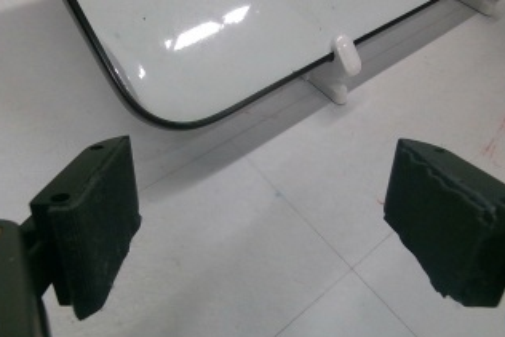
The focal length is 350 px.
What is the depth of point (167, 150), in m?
0.19
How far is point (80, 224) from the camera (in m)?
0.07
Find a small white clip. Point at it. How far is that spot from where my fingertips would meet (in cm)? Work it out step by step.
Where the fingertips would meet: pixel (256, 176), depth ≈ 10.8 cm
Small white clip: pixel (330, 77), depth ≈ 20.4 cm
Ahead = object depth − fingertip depth = 20.4 − 10.8 = 9.6 cm
Right of the fingertips ≈ 4.7 cm
Down from the fingertips ≈ -6.3 cm
Straight-line distance = √(ahead² + right² + down²) = √(9.6² + 4.7² + (-6.3)²) = 12.4 cm
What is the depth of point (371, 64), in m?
0.24
